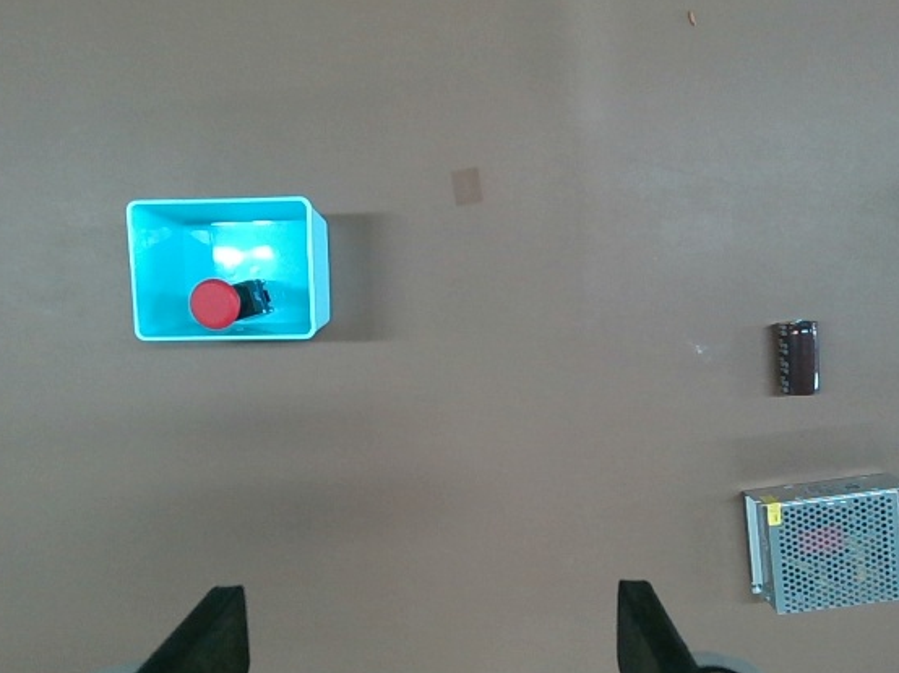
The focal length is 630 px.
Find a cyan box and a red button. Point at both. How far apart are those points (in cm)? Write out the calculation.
Cyan box: at (187, 244), depth ≈ 54.6 cm
Red button: at (213, 300), depth ≈ 47.3 cm
Difference in the image plane ≈ 7.8 cm
Depth difference = 54.6 - 47.3 = 7.3 cm
Distance = √(difference in the image plane² + depth difference²) = √(7.8² + 7.3²) = 10.7 cm
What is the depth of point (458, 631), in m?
0.582
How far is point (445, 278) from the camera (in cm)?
54.8
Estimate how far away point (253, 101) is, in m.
0.538
